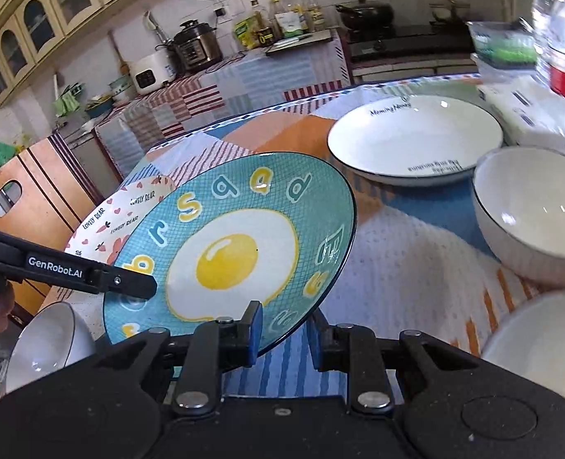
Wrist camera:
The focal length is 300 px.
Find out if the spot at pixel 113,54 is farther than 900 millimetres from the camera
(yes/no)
yes

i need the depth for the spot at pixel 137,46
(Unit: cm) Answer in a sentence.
The spot at pixel 137,46 appears at a camera distance of 149.5 centimetres.

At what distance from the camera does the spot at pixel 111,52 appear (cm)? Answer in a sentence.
Relative to the camera, the spot at pixel 111,52 sits at a depth of 151.3 centimetres.

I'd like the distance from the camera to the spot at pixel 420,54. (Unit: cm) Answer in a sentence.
Along the camera's viewing axis, the spot at pixel 420,54 is 107.4 centimetres out.

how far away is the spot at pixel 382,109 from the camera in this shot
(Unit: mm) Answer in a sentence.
In camera coordinates, the spot at pixel 382,109 has a depth of 386 millimetres.

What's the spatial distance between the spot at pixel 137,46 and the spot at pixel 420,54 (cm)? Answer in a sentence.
The spot at pixel 137,46 and the spot at pixel 420,54 sit about 157.0 centimetres from each other.

